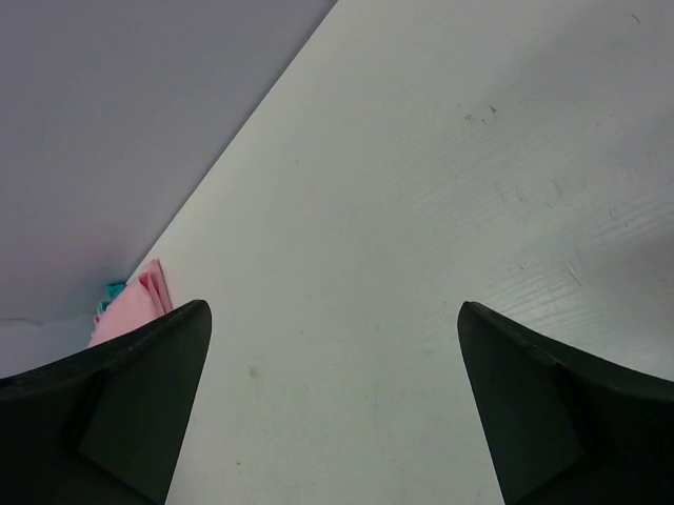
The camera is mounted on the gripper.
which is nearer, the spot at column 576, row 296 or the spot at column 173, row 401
The spot at column 173, row 401.
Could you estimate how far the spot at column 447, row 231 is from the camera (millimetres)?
About 282 mm.
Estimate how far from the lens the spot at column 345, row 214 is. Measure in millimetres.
About 351 mm.
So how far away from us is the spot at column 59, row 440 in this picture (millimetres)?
About 70 mm.
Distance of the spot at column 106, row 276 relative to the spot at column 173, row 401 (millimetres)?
About 720 mm.
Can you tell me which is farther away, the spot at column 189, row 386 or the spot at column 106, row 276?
The spot at column 106, row 276.
